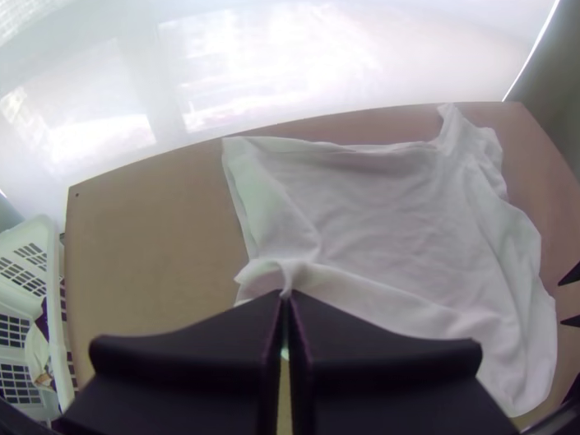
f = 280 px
Which is the closer of the two, the spot at (467, 166) or the spot at (225, 92)?
The closer one is the spot at (467, 166).
Work out how far the spot at (66, 132) is from the camera's viewpoint. No need to be exact.
It's about 51 cm away.
From where this photo was taken, how far away is the spot at (120, 293)? No need to be exact.
Around 33 cm.
Is it the spot at (417, 87) or the spot at (105, 214) that's closer to the camera?
The spot at (105, 214).
How far off is the spot at (439, 265) from whoever took this picture? No need to be exact.
36 cm or so.
